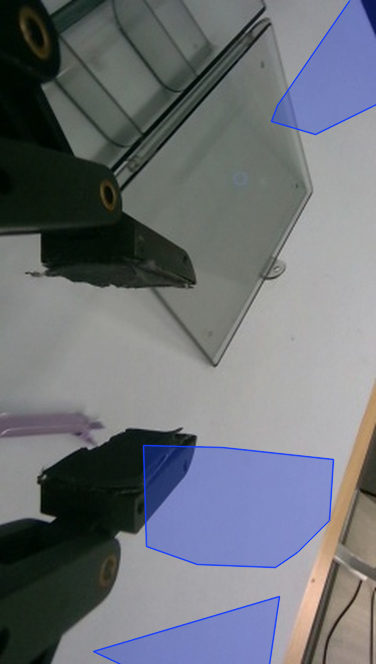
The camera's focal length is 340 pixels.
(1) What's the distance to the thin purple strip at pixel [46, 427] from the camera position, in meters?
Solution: 0.164
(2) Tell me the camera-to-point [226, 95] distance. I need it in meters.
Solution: 0.243
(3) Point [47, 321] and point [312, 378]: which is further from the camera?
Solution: point [312, 378]
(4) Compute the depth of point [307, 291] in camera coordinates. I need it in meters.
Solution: 0.288
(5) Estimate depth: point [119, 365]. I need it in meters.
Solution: 0.191
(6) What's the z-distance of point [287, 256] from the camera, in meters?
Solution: 0.274
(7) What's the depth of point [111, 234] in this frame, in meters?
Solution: 0.073
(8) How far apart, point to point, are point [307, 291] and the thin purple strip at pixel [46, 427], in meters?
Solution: 0.225
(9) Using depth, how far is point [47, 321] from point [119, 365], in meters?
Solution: 0.045
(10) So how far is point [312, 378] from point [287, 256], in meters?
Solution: 0.105
